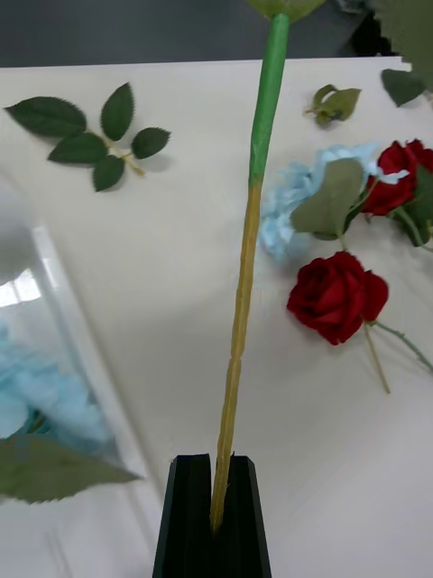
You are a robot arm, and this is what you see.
the point at (47, 500) or the point at (359, 181) nearer to camera
A. the point at (47, 500)
B. the point at (359, 181)
-> A.
Depth reading at the point at (83, 141)?
A. 3.439 meters
B. 0.357 meters
C. 0.760 meters
D. 1.617 meters
-> B.
From where the camera is, is the point at (339, 284) the more distant one compared to the point at (23, 57)?
A. Yes
B. No
-> B.
Which one is closer to the lens, the point at (258, 300) or the point at (172, 29), in this image?
A. the point at (172, 29)
B. the point at (258, 300)
-> B.
Please estimate how far the point at (83, 141) lies from the point at (359, 181).
A. 0.924 meters
B. 0.278 meters
C. 0.507 meters
D. 0.152 meters
-> B.
what is distance between the point at (23, 57) and the point at (339, 284)
A. 1.571 meters
B. 2.209 meters
-> A.
